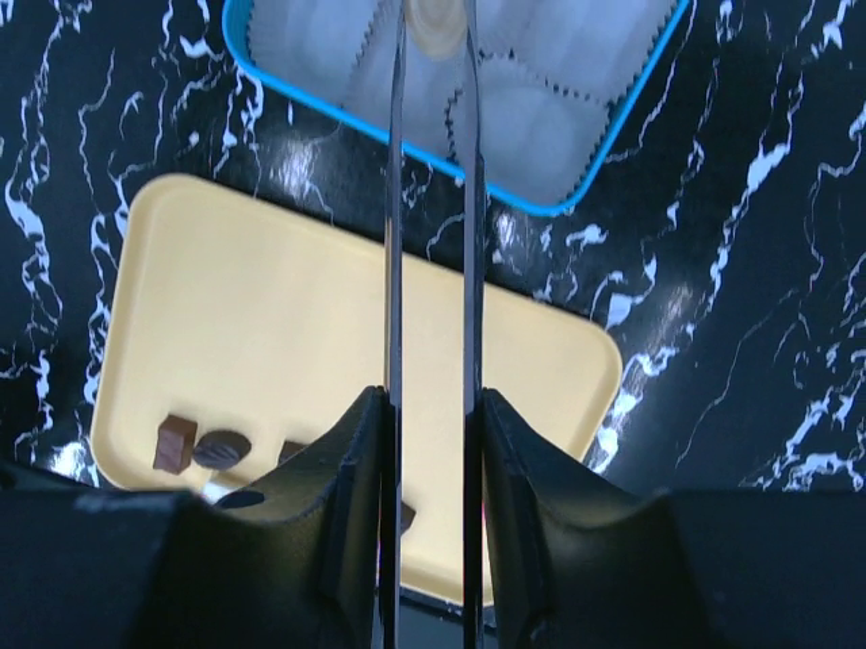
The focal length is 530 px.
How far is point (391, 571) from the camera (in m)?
0.12
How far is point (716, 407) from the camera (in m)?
0.33
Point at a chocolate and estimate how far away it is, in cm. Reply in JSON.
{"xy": [176, 436], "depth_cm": 34.2}
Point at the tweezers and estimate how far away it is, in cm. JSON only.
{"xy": [393, 560], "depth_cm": 12.4}
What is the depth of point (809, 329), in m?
0.32
